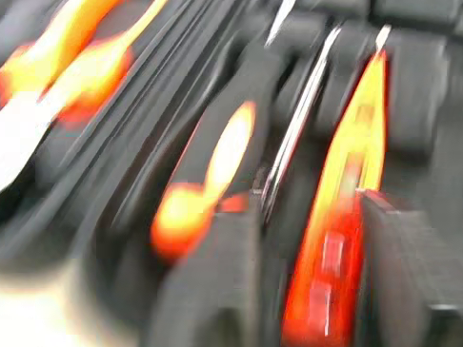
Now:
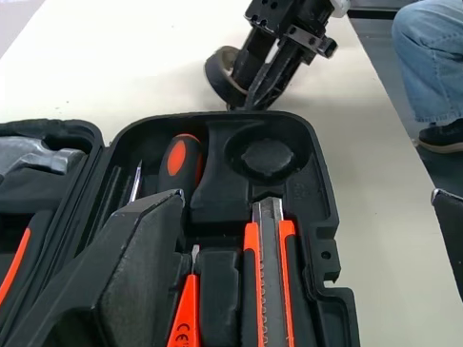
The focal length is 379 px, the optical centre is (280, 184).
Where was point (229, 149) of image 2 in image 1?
out of view
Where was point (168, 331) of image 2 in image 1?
[343, 106]
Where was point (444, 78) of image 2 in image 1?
out of view
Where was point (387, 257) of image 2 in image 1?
out of view
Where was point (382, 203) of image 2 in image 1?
out of view
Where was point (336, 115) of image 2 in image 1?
out of view
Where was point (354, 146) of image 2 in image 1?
out of view
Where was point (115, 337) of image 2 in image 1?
on the gripper
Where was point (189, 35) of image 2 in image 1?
out of view
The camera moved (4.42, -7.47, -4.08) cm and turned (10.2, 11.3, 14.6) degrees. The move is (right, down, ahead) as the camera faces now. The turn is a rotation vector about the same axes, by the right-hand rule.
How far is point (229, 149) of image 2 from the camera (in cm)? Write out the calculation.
In image 1: out of view, so can't triangulate
Depth by eye: about 25.7 cm
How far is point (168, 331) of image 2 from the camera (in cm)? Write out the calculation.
In image 1: (343, 106)
Lens distortion: small
Corrected for the turn = (343, 106) rotated by (-10.2, -11.3, -14.6) degrees = (255, 171)
Parallax in y = 171 - 331 = -160 px
Pixels from centre = 171 - 184 = -13 px
Depth = (focal length * move down - pixels from centre * move ahead) / parallax = (379 * (-7.47) - (-13) * (-4.08)) / (-160) = (-2831.13 - 53.04) / (-160) = -2884.17 / (-160) = 18.0 cm
